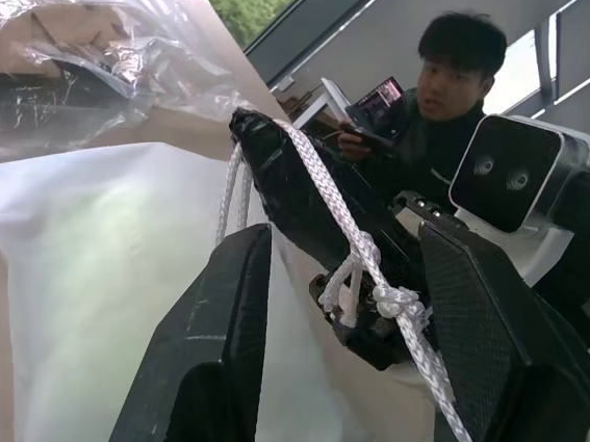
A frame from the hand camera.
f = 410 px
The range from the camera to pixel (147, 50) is 358 mm.
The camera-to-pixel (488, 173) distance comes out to 150 mm.
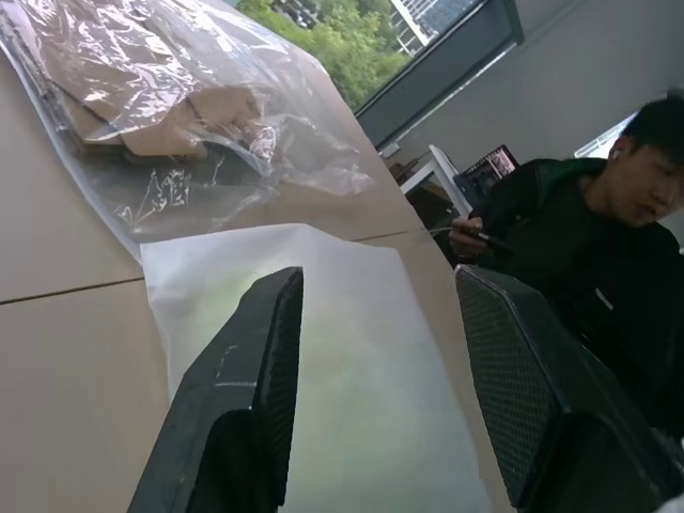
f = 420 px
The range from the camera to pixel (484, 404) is 81 mm.
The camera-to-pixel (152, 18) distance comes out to 302 mm.
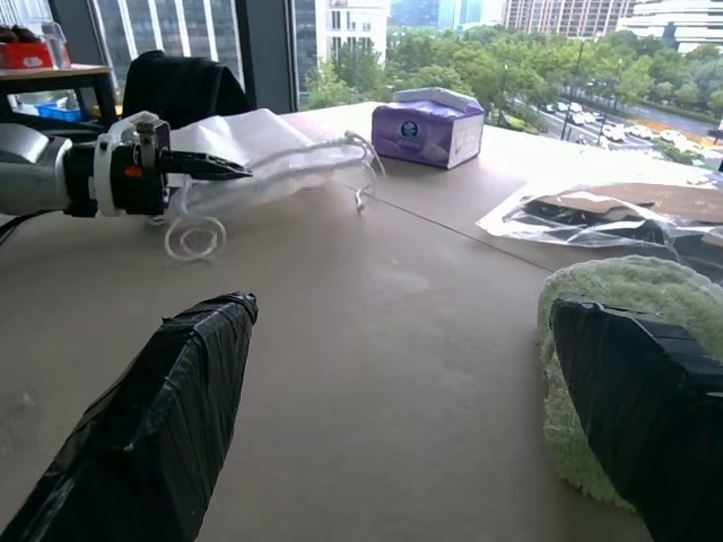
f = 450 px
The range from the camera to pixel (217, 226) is 390 mm.
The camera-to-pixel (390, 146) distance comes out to 575 mm.
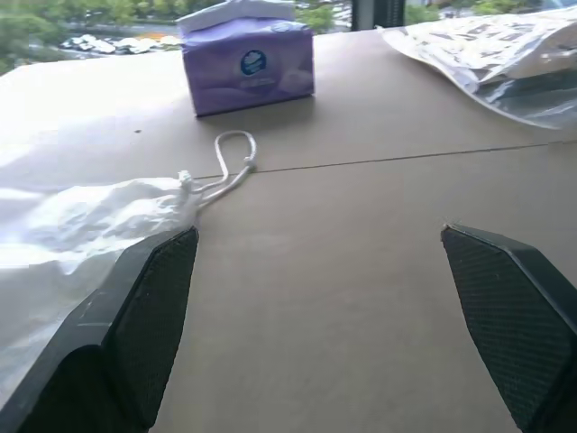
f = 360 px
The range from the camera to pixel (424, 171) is 225 mm.
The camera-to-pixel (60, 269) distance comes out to 150 mm.
